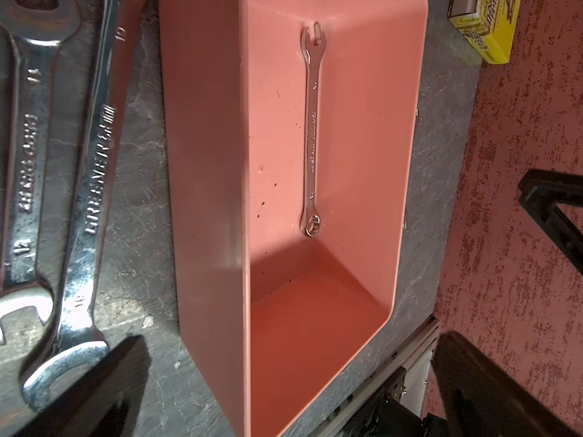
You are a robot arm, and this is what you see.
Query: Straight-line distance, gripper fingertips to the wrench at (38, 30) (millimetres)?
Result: 153 mm
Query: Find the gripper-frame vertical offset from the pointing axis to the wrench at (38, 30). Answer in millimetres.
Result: up 83 mm
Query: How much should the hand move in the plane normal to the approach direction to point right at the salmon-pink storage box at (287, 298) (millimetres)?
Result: left 3 mm, then down 121 mm
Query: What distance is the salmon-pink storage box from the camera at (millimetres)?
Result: 265 mm
